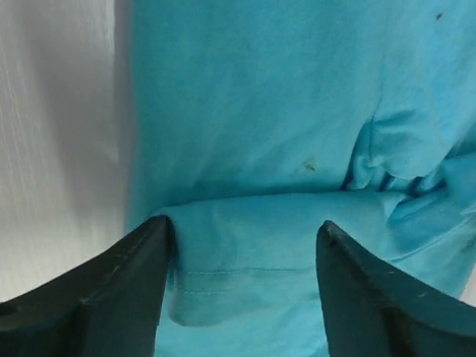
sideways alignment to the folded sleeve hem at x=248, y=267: Right by 0.4 centimeters.
